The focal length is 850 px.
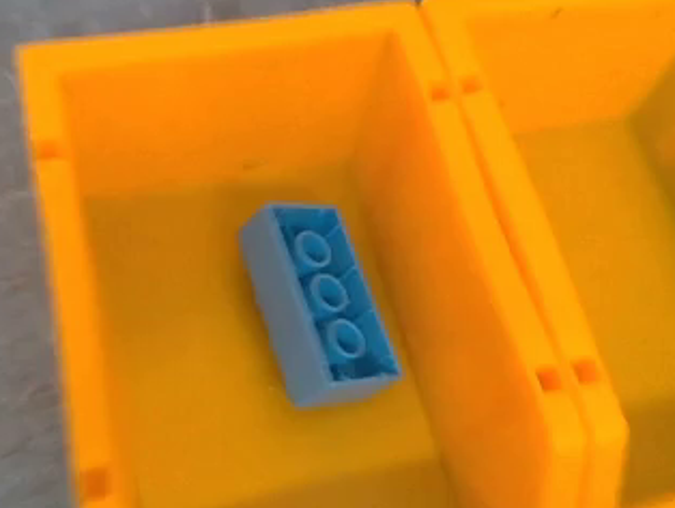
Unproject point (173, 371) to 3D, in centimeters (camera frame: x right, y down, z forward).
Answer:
(-5.4, 3.9, 27.4)

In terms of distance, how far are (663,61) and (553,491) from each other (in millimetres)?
176

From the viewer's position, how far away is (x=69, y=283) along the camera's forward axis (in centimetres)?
20.3

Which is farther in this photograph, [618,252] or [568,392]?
[618,252]

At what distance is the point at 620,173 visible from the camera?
1.116 feet

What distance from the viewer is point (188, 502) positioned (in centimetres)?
25.7

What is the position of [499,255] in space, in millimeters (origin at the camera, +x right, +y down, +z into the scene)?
(42, 0, 228)

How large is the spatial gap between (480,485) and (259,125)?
0.428 feet

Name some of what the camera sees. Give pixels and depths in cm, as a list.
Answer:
- small blue studded plastic brick (323, 304): 25.3 cm
- end orange open-top plastic bin (65, 330): 19.7 cm

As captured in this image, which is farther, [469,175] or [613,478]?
[469,175]

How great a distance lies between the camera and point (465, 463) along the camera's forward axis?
0.857 feet

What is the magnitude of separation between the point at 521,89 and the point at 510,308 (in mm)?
111

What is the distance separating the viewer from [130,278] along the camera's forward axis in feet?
0.930

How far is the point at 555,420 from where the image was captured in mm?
209

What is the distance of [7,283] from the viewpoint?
0.281 metres

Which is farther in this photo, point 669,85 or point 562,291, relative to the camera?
point 669,85

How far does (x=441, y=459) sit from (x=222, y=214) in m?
0.112

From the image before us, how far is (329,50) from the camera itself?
0.833ft
